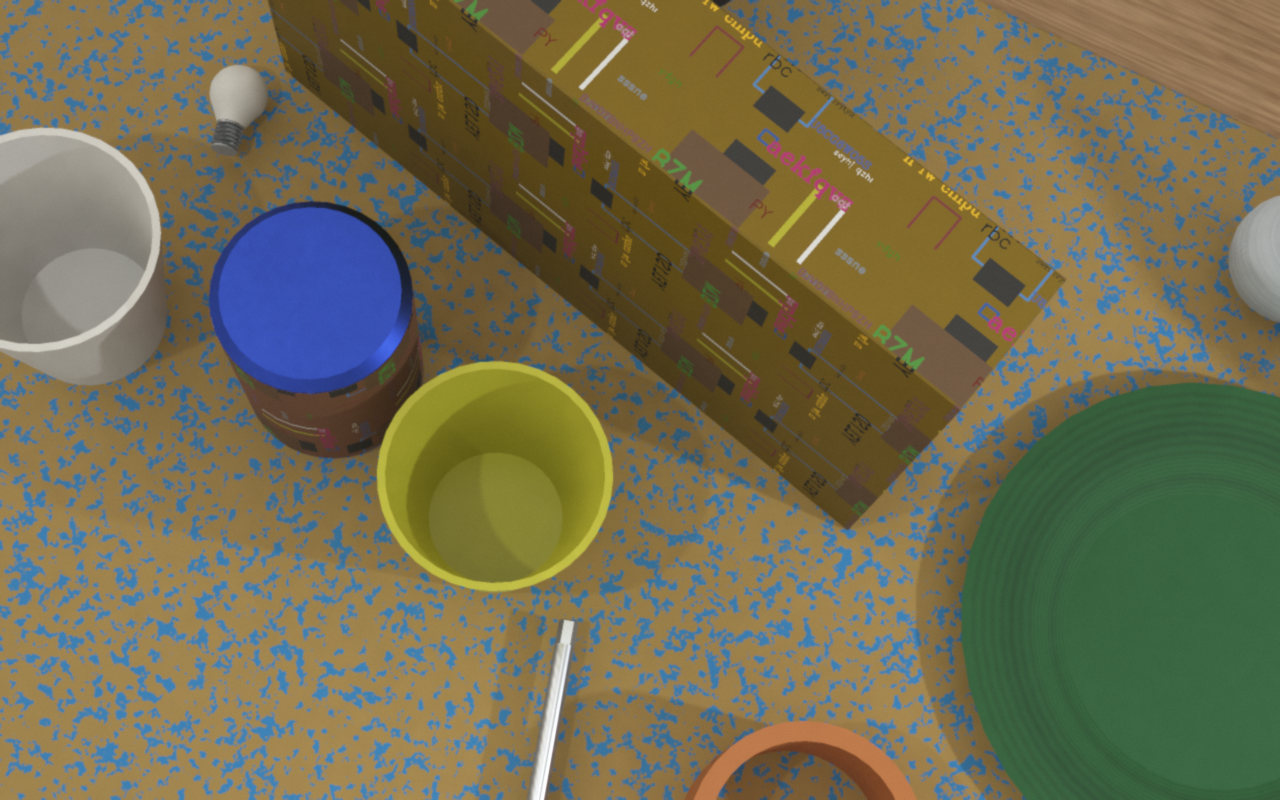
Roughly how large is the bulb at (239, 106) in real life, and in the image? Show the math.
Actual size: about 3.5 cm
Endpoints: (239, 65), (239, 148)
Size in pixels = 148 - 65 = 83 px
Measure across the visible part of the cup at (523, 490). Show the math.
Actual size: about 8.7 cm
Endpoints: (391, 424), (599, 528)
Size in pixels = sqrt((599 - 391)^2 + (528 - 424)^2) = 233 px
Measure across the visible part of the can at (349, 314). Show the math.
Actual size: about 7.1 cm
Endpoints: (235, 372), (412, 284)
Size in pixels = sqrt((412 - 235)^2 + (372 - 284)^2) = 198 px
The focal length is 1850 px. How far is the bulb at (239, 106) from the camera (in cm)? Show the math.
Distance = focal length * actual size / size in pixels = 1850 * 3.5 / 83 = 78.0 cm
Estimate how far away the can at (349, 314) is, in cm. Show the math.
Distance = focal length * actual size / size in pixels = 1850 * 7.1 / 198 = 66.3 cm
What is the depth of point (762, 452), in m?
0.77
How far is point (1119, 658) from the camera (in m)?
0.77
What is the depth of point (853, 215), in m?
0.60
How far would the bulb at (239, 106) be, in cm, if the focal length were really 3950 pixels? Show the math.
Distance = focal length * actual size / size in pixels = 3950 * 3.5 / 83 = 166.6 cm
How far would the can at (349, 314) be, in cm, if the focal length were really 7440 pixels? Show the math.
Distance = focal length * actual size / size in pixels = 7440 * 7.1 / 198 = 266.8 cm
